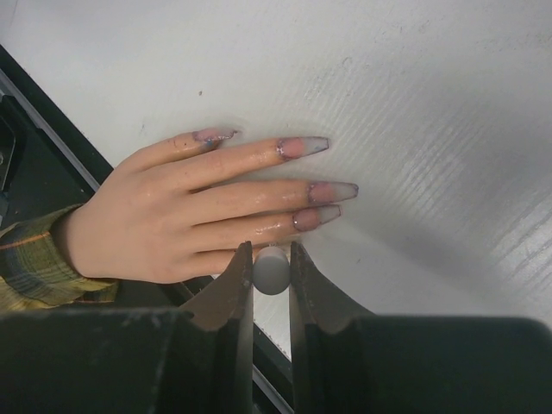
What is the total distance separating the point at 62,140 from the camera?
0.983 ft

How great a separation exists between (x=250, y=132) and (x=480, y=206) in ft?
0.40

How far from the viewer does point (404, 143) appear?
0.491 feet

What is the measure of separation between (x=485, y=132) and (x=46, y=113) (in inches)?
13.85

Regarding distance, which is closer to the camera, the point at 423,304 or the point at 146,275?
the point at 423,304

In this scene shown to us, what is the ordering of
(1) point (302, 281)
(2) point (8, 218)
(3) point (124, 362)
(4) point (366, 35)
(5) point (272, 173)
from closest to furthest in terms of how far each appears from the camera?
(3) point (124, 362) < (1) point (302, 281) < (4) point (366, 35) < (5) point (272, 173) < (2) point (8, 218)

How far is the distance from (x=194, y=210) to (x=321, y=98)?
0.289 ft

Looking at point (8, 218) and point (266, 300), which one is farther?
point (8, 218)

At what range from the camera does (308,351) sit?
5.6cm

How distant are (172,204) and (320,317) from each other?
134 millimetres

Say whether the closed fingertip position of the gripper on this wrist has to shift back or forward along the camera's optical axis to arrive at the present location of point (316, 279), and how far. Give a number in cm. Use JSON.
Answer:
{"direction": "back", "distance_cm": 4.9}

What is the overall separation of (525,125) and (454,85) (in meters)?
0.03

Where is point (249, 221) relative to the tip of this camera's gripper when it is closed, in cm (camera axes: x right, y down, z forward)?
(-1.3, -1.2, 2.6)

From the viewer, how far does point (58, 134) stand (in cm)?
30.2

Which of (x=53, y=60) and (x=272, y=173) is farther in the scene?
(x=53, y=60)

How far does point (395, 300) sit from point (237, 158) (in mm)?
103

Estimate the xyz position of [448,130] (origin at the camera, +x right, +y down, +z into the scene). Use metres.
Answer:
(0.072, -0.034, 0.140)

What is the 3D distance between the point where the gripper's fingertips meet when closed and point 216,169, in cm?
5.7

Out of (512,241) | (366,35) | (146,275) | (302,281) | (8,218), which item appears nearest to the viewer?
(302,281)

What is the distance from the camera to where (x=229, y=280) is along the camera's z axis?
0.10 metres

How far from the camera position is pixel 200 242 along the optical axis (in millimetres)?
186

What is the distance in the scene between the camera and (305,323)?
0.07 meters

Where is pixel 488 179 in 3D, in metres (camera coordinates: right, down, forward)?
(0.085, -0.013, 0.134)

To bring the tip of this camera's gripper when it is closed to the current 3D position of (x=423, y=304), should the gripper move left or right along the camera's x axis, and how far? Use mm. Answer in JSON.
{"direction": "right", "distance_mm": 67}

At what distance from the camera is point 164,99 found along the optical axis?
0.23 meters

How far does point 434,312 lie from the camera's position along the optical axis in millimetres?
148

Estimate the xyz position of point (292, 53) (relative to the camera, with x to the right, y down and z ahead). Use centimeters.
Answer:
(0.8, -8.3, 17.5)
